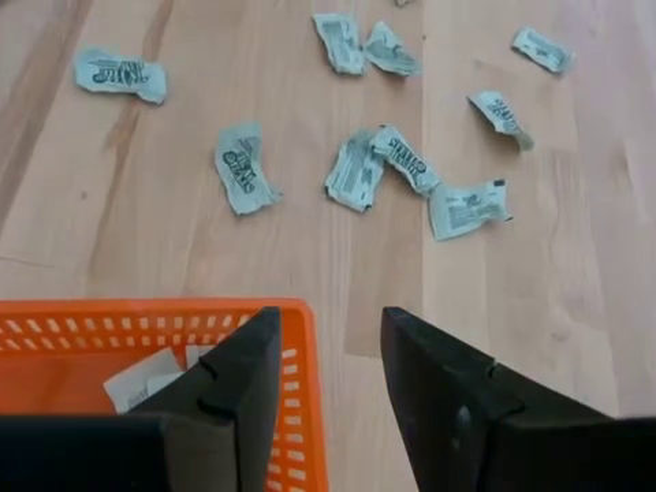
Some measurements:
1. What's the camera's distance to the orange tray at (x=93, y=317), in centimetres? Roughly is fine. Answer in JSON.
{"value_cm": 17}
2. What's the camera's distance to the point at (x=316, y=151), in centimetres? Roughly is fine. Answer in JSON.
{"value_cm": 29}
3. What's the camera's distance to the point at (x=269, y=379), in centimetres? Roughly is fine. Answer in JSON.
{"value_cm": 8}
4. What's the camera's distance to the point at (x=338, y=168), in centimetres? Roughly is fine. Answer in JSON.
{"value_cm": 28}
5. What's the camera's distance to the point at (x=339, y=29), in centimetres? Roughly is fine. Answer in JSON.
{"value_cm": 33}
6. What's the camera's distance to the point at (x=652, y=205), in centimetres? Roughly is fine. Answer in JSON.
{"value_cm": 38}
